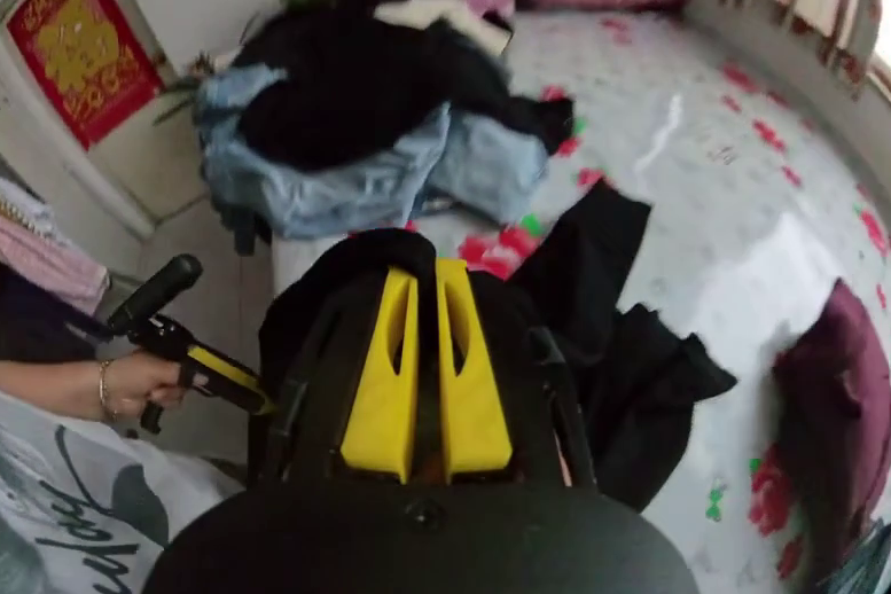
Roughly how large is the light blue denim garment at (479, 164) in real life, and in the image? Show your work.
Physical span ~ 19.1 cm
Edges: (445, 151), (535, 187)
Apparent span = sqrt((535 - 445)**2 + (187 - 151)**2) = 97 px
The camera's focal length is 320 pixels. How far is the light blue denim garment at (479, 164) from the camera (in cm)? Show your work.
Depth = focal length * physical span / apparent span = 320 * 19.1 / 97 = 63.0 cm
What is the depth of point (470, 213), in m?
0.624
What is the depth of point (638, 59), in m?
0.907
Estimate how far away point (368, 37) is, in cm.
67.7
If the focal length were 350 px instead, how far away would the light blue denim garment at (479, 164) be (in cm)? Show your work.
Depth = focal length * physical span / apparent span = 350 * 19.1 / 97 = 68.9 cm
